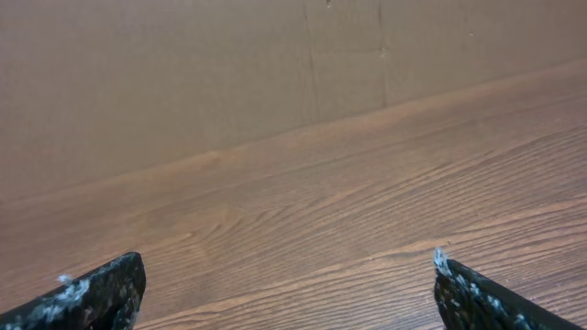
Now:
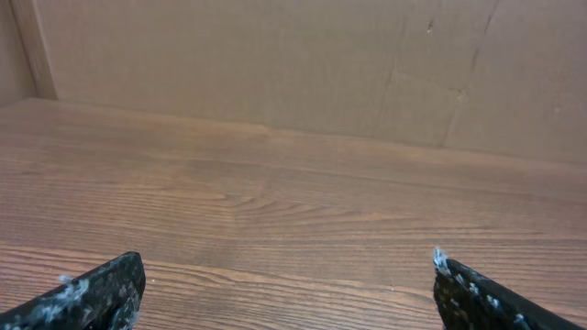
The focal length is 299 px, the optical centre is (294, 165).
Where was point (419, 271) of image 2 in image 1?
[391, 231]
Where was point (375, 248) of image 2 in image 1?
[346, 226]
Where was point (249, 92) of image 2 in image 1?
[187, 124]
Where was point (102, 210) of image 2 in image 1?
hidden
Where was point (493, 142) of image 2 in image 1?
[430, 84]
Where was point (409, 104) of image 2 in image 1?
[339, 78]
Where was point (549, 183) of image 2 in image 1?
[489, 102]
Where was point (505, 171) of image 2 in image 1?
[448, 107]
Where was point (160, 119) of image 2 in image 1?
[110, 183]
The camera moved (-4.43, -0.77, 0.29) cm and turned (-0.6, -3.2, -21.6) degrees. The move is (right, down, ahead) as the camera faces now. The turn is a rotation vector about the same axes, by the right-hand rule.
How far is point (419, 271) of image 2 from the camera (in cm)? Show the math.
In image 1: (391, 231)
Lens distortion: small
Corrected for the turn = (391, 231) rotated by (0.6, 3.2, 21.6) degrees = (378, 264)
Disparity in x = 378 - 419 = -41 px
Pixels from centre = 378 - 294 = 84 px
Depth = (focal length * move right - pixels from centre * move ahead) / disparity = (299 * (-4.43) - 84 * 0.29) / (-41) = (-1324.57 - 24.36) / (-41) = -1348.93 / (-41) = 32.9 cm
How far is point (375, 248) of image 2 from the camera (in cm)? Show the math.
In image 1: (346, 226)
Lens distortion: small
Corrected for the turn = (346, 226) rotated by (0.6, 3.2, 21.6) degrees = (337, 241)
Disparity in x = 337 - 375 = -38 px
Pixels from centre = 337 - 294 = 43 px
Depth = (focal length * move right - pixels from centre * move ahead) / disparity = (299 * (-4.43) - 43 * 0.29) / (-38) = (-1324.57 - 12.47) / (-38) = -1337.04 / (-38) = 35.2 cm
